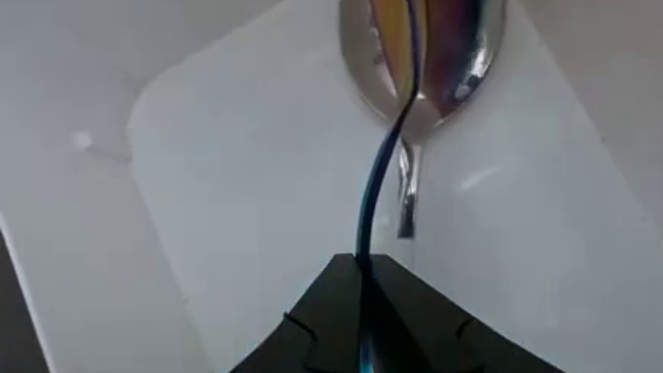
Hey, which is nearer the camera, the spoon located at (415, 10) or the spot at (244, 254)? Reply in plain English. The closer one is the spoon located at (415, 10).
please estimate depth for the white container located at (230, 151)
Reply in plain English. That's 14.6 cm.
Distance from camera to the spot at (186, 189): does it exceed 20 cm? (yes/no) No.
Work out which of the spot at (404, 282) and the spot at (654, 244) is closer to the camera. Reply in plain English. The spot at (404, 282), I think.
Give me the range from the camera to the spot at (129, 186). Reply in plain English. I'd say 14.9 cm.
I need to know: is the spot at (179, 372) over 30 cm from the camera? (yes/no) No.
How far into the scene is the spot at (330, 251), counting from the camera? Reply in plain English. It's about 13.7 cm away.
